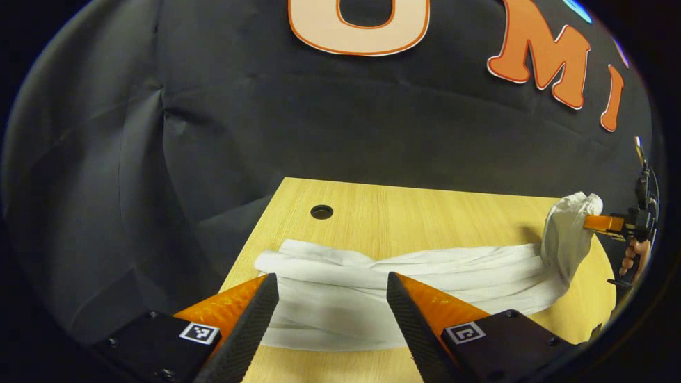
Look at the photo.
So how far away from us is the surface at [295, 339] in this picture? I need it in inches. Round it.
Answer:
10 inches
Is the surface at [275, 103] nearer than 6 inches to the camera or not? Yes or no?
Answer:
No
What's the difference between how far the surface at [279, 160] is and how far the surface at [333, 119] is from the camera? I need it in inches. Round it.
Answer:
3 inches
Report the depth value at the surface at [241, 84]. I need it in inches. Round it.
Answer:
13 inches
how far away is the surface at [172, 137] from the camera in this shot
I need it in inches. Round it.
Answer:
16 inches
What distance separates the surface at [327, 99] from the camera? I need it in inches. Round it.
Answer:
14 inches
